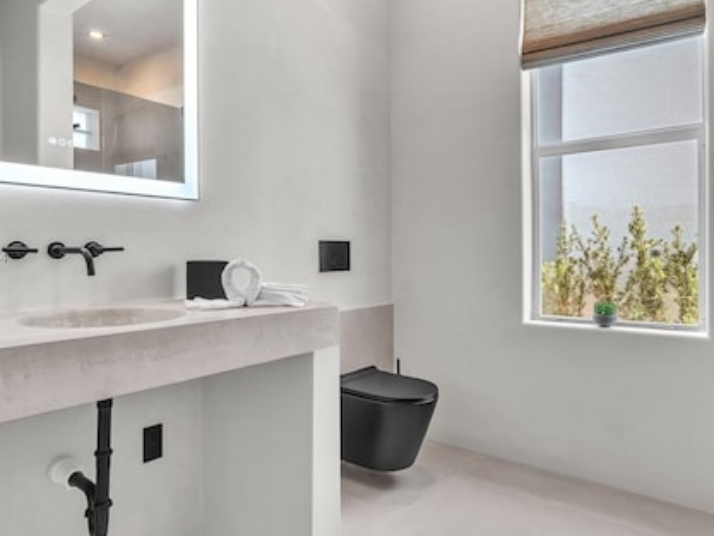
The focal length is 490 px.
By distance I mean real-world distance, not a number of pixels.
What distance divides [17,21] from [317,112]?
3.94ft

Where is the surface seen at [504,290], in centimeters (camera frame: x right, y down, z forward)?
(70, 10, 237)

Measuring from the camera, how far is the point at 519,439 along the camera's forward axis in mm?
2361

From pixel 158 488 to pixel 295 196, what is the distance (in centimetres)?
122

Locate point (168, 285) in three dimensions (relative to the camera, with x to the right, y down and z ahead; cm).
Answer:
(-64, 6, 162)

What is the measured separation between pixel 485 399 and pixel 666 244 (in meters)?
1.06

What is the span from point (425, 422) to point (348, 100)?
1.55 metres

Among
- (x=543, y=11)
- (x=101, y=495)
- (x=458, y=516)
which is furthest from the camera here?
(x=543, y=11)

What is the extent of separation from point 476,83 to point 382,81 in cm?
52

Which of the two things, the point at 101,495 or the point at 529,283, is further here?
the point at 529,283

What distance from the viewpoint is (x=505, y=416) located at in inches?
94.3

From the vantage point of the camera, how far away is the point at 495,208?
2375mm

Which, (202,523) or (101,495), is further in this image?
(202,523)

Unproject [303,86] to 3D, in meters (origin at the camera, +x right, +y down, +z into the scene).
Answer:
(-0.24, -0.81, 2.15)

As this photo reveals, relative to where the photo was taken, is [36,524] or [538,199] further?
[538,199]

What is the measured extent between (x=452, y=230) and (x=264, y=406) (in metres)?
1.41

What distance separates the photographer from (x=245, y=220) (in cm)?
188

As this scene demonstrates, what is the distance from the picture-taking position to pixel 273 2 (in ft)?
6.55

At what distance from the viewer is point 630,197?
218 cm

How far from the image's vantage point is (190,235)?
1.69 meters

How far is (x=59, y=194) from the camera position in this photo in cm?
136

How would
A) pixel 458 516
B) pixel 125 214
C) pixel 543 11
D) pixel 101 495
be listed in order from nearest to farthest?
pixel 101 495 → pixel 125 214 → pixel 458 516 → pixel 543 11

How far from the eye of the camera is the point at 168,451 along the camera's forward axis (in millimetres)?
1639
